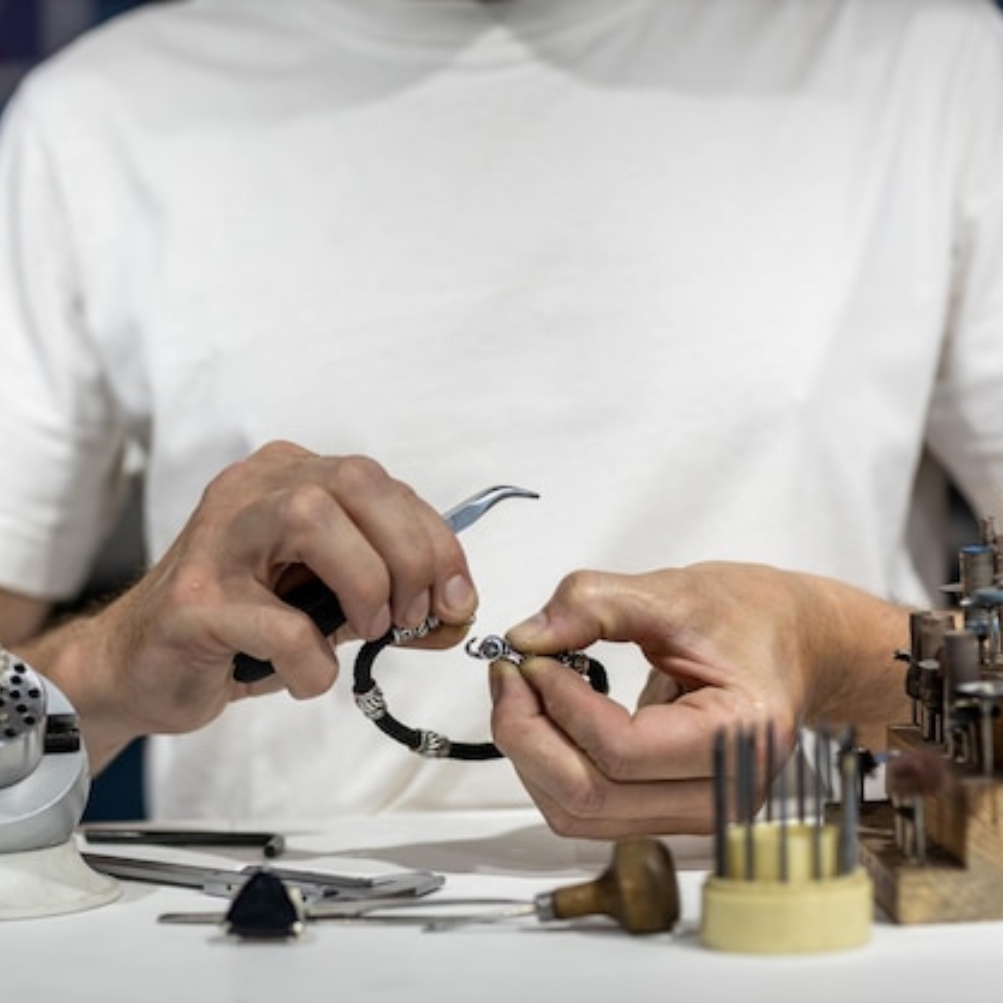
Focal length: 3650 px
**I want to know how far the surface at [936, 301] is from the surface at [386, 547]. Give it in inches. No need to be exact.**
roughly 18 in

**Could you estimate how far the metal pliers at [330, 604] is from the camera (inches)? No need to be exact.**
roughly 47 in

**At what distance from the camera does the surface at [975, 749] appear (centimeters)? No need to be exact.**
roughly 107 cm

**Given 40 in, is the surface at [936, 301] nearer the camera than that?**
no

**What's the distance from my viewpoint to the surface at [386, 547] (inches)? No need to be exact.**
roughly 45 in

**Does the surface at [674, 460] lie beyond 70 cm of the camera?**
yes

